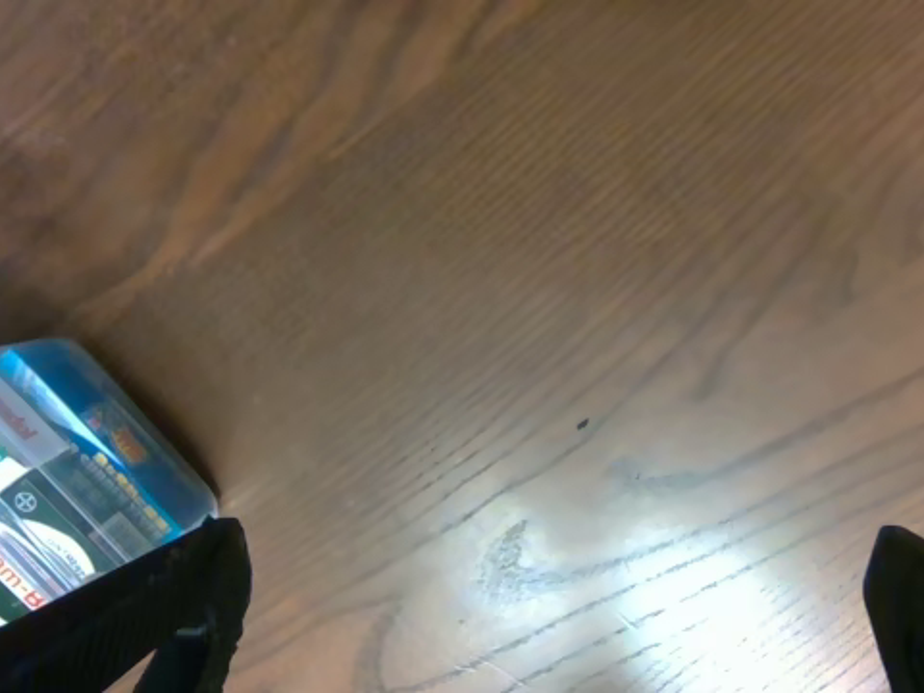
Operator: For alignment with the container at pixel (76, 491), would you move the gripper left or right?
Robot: Left.
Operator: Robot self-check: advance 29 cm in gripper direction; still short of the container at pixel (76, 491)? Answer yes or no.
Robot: No.
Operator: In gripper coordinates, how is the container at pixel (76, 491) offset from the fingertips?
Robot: Left by 18.9 cm / down by 8.2 cm / forward by 12.3 cm.
